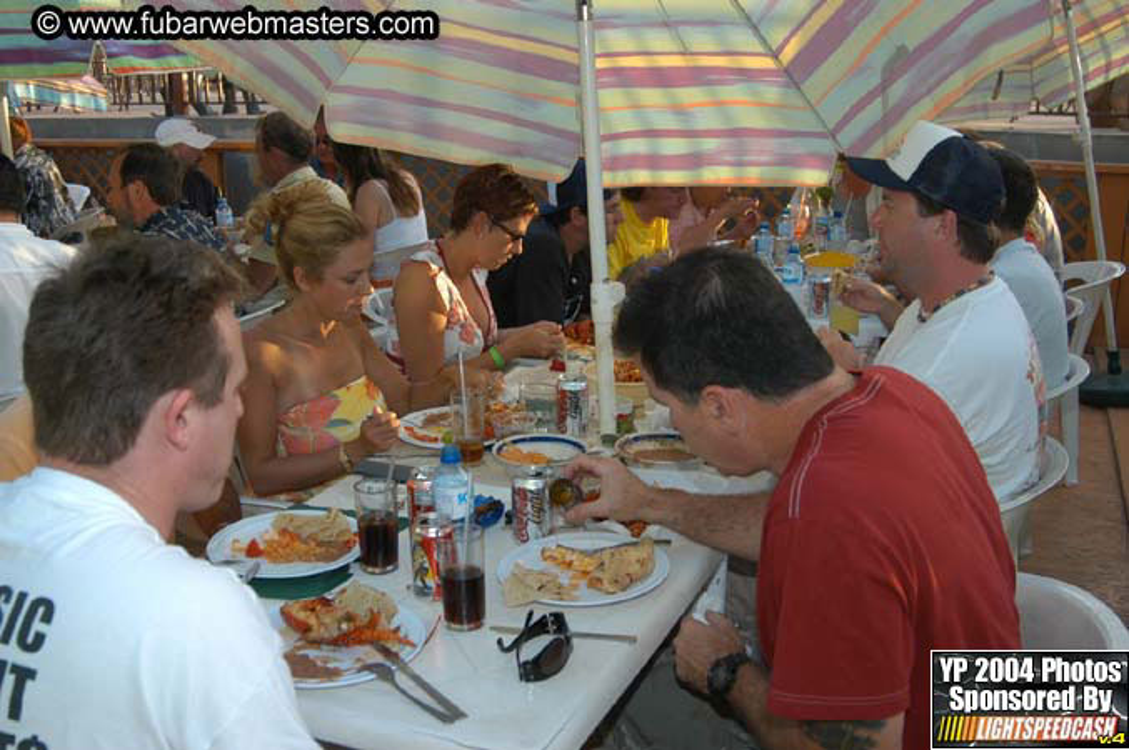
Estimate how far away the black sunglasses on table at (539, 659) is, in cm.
225.2
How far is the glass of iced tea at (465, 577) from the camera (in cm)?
238.9
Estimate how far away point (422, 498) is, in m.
2.736
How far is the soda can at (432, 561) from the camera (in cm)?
253.3
